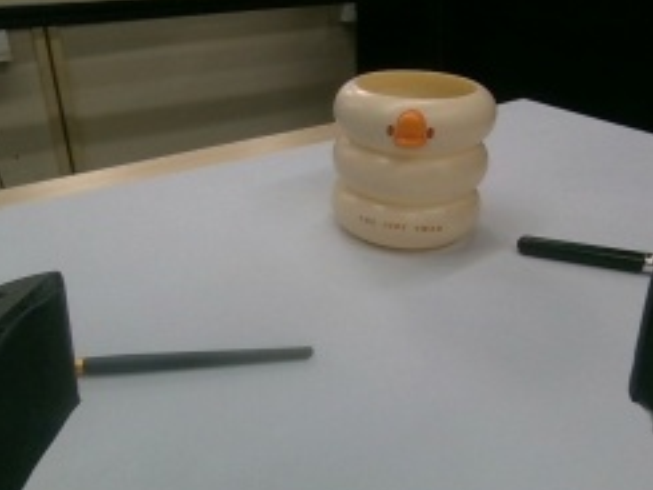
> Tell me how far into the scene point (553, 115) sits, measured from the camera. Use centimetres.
67.4cm
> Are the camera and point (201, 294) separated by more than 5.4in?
yep
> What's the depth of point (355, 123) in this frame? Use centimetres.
36.0cm
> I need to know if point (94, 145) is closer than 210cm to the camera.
yep
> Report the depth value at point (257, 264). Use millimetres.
365mm
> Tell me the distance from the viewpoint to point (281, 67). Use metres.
1.837m
